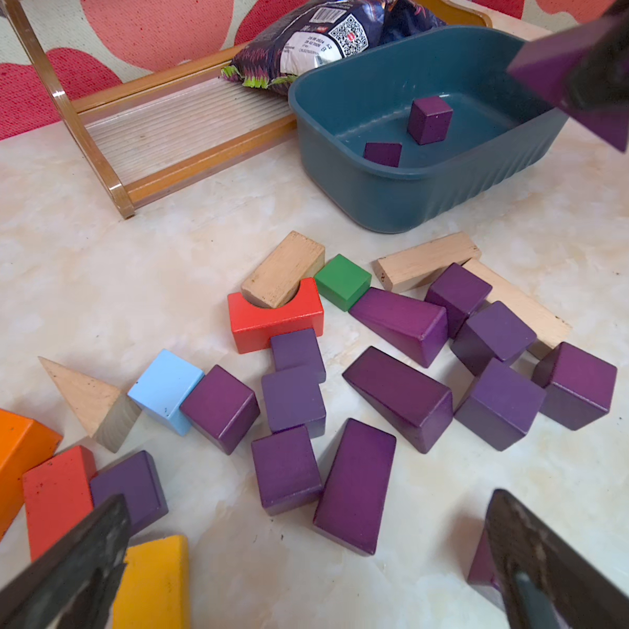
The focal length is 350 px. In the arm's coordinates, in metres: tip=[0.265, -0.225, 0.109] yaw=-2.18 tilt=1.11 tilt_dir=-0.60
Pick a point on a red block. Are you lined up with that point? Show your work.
Red block: pixel (56, 483)
Going straight down, the gripper lands at: (308, 542)
Gap right in the picture: about -0.126 m
Gap up in the picture: about 0.023 m
Picture right, in the arm's axes = (cos(yaw), sin(yaw)) = (cos(-2.18), sin(-2.18)) = (-0.572, -0.820)
Picture up, in the arm's axes = (-sin(yaw), cos(yaw)) = (0.820, -0.572)
Move = gap right * picture right + gap up * picture up = -0.126 * (-0.572, -0.820) + 0.023 * (0.820, -0.572) = (0.091, 0.090) m
Goal = tip + move = (0.265, -0.225) + (0.091, 0.090) = (0.356, -0.135) m
Distance to move = sqrt(0.091^2 + 0.090^2) = 0.128 m
Lined up (within 0.02 m)? 0.128 >= 0.02, so no
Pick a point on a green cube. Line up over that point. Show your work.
Green cube: pixel (343, 278)
Going straight down, the gripper lands at: (308, 542)
Gap right in the picture: about 0.027 m
Gap up in the picture: about 0.145 m
Picture right, in the arm's axes = (cos(yaw), sin(yaw)) = (cos(-2.18), sin(-2.18)) = (-0.572, -0.820)
Picture up, in the arm's axes = (-sin(yaw), cos(yaw)) = (0.820, -0.572)
Move = gap right * picture right + gap up * picture up = 0.027 * (-0.572, -0.820) + 0.145 * (0.820, -0.572) = (0.103, -0.105) m
Goal = tip + move = (0.265, -0.225) + (0.103, -0.105) = (0.368, -0.330) m
Distance to move = sqrt(0.103^2 + (-0.105)^2) = 0.147 m
Already lined up (within 0.02 m)? 0.147 >= 0.02, so no
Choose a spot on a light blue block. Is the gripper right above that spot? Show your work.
Light blue block: pixel (171, 376)
Going straight down, the gripper lands at: (308, 542)
Gap right in the picture: about -0.074 m
Gap up in the picture: about 0.071 m
Picture right, in the arm's axes = (cos(yaw), sin(yaw)) = (cos(-2.18), sin(-2.18)) = (-0.572, -0.820)
Picture up, in the arm's axes = (-sin(yaw), cos(yaw)) = (0.820, -0.572)
Move = gap right * picture right + gap up * picture up = -0.074 * (-0.572, -0.820) + 0.071 * (0.820, -0.572) = (0.101, 0.020) m
Goal = tip + move = (0.265, -0.225) + (0.101, 0.020) = (0.366, -0.205) m
Distance to move = sqrt(0.101^2 + 0.020^2) = 0.103 m
Lined up (within 0.02 m)? 0.103 >= 0.02, so no
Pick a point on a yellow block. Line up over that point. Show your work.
Yellow block: pixel (154, 599)
Going straight down, the gripper lands at: (308, 542)
Gap right in the picture: about -0.066 m
Gap up in the picture: about -0.021 m
Picture right, in the arm's axes = (cos(yaw), sin(yaw)) = (cos(-2.18), sin(-2.18)) = (-0.572, -0.820)
Picture up, in the arm's axes = (-sin(yaw), cos(yaw)) = (0.820, -0.572)
Move = gap right * picture right + gap up * picture up = -0.066 * (-0.572, -0.820) + (-0.021) * (0.820, -0.572) = (0.021, 0.066) m
Goal = tip + move = (0.265, -0.225) + (0.021, 0.066) = (0.286, -0.159) m
Distance to move = sqrt(0.021^2 + 0.066^2) = 0.069 m
Already lined up (within 0.02 m)? 0.069 >= 0.02, so no
